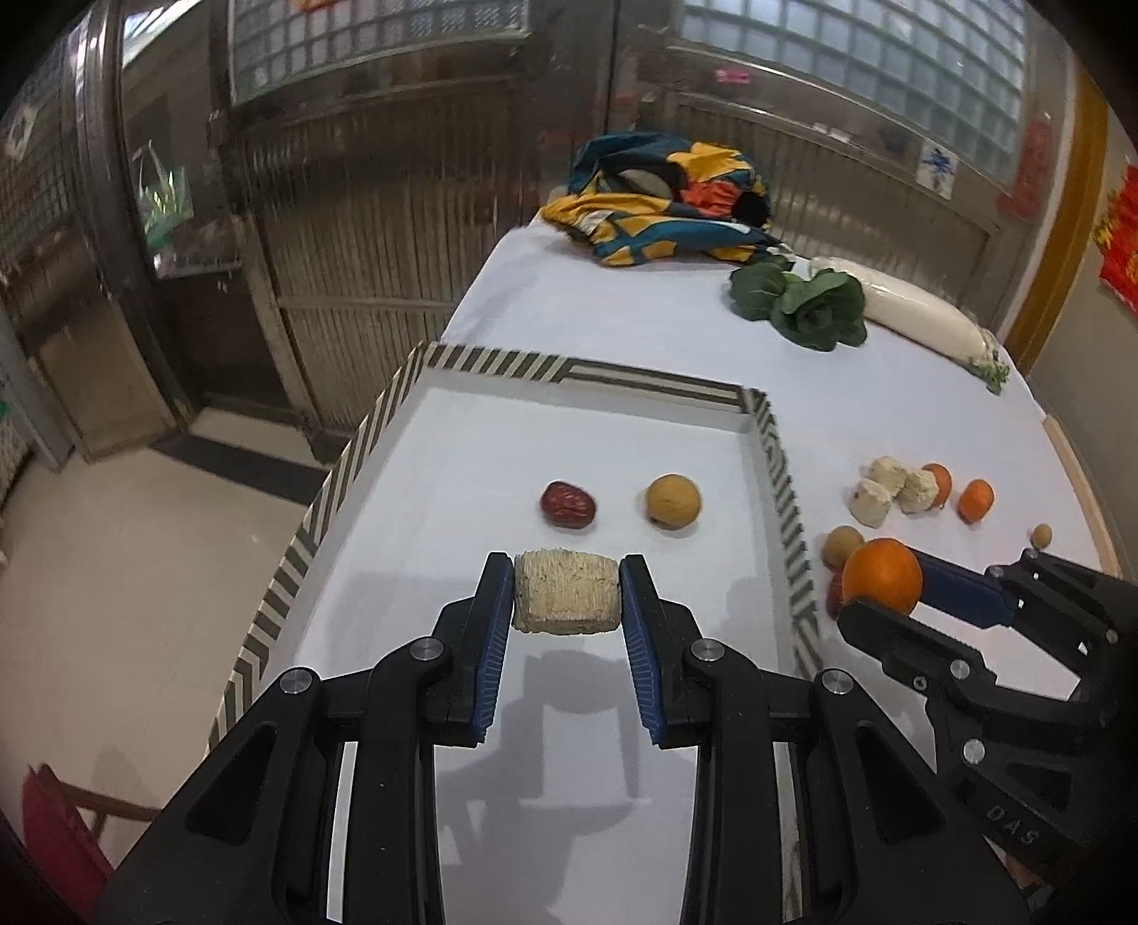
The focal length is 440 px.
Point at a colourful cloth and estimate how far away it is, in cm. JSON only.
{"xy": [649, 213], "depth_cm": 42.8}
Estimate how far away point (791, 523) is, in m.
0.19
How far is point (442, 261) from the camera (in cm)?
72.1
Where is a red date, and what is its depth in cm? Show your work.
Location: (567, 505)
Endpoints: (541, 496), (594, 517)
Size in the image = sqrt((594 - 541)^2 + (517 - 496)^2) = 57 px
Physical size ≈ 2.8 cm
Depth = focal length * physical size / size in the image = 440 * 2.8 / 57 = 21.6 cm
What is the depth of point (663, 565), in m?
0.21
